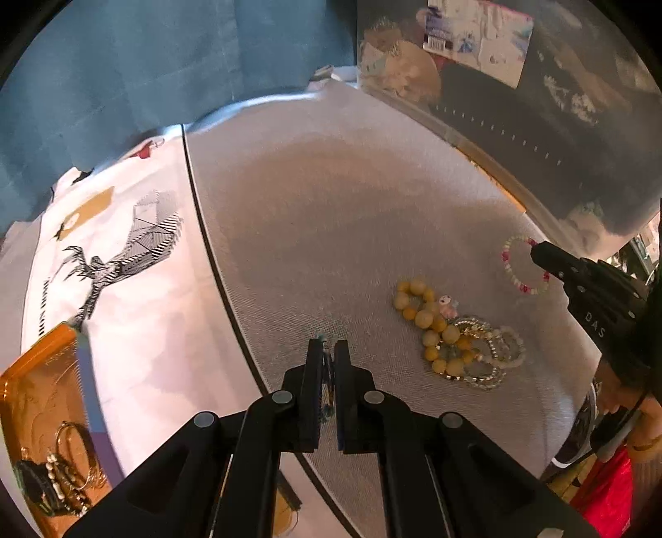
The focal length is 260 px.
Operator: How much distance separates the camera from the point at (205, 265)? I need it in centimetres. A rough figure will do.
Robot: 20 cm.
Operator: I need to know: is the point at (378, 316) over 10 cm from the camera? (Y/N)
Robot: Y.
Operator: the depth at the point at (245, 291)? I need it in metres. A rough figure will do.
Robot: 0.19 m.
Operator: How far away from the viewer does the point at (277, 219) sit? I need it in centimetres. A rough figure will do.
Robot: 22 cm.
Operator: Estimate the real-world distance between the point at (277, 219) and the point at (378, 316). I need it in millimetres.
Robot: 124 mm.
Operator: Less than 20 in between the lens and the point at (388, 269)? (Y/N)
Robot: Y.
